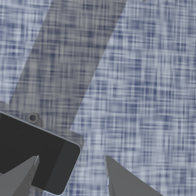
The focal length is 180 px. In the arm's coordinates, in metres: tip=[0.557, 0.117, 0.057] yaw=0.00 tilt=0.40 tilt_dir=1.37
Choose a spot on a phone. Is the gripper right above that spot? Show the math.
Phone: pixel (15, 144)
Going straight down, the gripper lands at: (71, 134)
Gap right in the picture: about -0.071 m
Gap up in the picture: about -0.010 m
Picture right, in the arm's axes = (cos(yaw), sin(yaw)) = (cos(0.00), sin(0.00)) = (1.000, 0.000)
Picture up, in the arm's axes = (-sin(yaw), cos(yaw)) = (0.000, 1.000)
Move = gap right * picture right + gap up * picture up = -0.071 * (1.000, 0.000) + (-0.010) * (0.000, 1.000) = (-0.071, -0.010) m
Target = tip + move = (0.557, 0.117) + (-0.071, -0.010) = (0.486, 0.107) m
Distance to move = sqrt((-0.071)^2 + (-0.010)^2) = 0.072 m
Lined up (within 0.02 m)? 0.072 >= 0.02, so no
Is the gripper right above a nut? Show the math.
Nut: pixel (30, 117)
Going straight down, the gripper lands at: (71, 134)
Gap right in the picture: about -0.054 m
Gap up in the picture: about 0.023 m
Picture right, in the arm's axes = (cos(yaw), sin(yaw)) = (cos(0.00), sin(0.00)) = (1.000, 0.000)
Picture up, in the arm's axes = (-sin(yaw), cos(yaw)) = (0.000, 1.000)
Move = gap right * picture right + gap up * picture up = -0.054 * (1.000, 0.000) + 0.023 * (0.000, 1.000) = (-0.054, 0.023) m
Target = tip + move = (0.557, 0.117) + (-0.054, 0.023) = (0.503, 0.140) m
Distance to move = sqrt((-0.054)^2 + 0.023^2) = 0.059 m
Lined up (within 0.02 m)? 0.059 >= 0.02, so no
